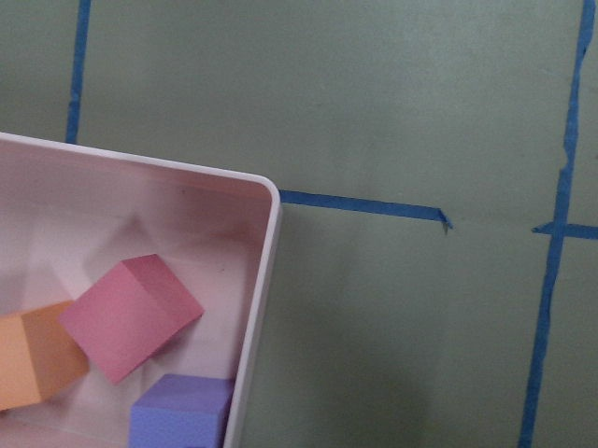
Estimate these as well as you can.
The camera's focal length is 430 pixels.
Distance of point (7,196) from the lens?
Roughly 364 millimeters
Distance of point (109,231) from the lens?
Roughly 358 millimeters
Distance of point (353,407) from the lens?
Roughly 345 millimeters
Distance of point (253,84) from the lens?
Roughly 349 millimeters
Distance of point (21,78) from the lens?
Roughly 364 millimeters
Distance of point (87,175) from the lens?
Roughly 358 millimeters
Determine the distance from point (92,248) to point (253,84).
Roughly 191 millimeters
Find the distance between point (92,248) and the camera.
Roughly 359 millimeters
